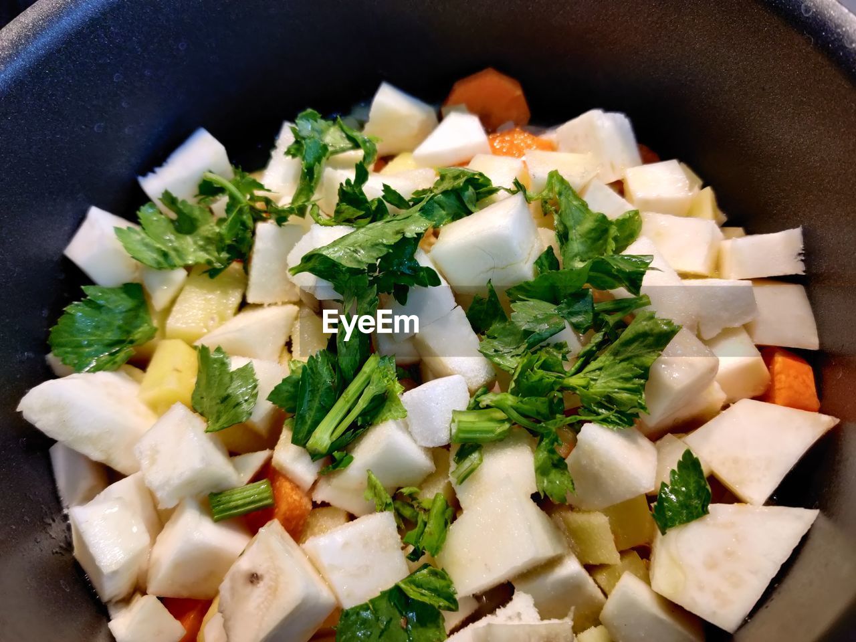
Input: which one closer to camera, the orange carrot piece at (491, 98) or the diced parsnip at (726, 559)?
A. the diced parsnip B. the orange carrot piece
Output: A. the diced parsnip
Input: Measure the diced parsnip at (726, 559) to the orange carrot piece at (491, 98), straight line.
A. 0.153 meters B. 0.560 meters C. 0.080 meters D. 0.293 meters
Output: A. 0.153 meters
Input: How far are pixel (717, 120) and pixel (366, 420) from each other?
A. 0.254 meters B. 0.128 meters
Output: B. 0.128 meters
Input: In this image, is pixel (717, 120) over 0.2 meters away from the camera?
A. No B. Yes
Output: B. Yes
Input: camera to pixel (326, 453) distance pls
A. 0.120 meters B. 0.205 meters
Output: B. 0.205 meters
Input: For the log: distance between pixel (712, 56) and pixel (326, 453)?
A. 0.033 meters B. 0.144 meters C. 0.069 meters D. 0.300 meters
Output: B. 0.144 meters
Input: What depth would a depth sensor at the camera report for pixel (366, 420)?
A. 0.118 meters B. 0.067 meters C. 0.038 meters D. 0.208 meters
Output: D. 0.208 meters
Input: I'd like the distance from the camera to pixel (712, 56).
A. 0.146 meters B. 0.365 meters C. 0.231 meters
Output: C. 0.231 meters
